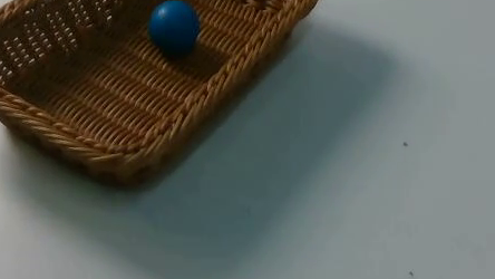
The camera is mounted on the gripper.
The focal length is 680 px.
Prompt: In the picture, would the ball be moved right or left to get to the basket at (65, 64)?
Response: left

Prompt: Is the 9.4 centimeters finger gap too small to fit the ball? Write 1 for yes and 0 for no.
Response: 0

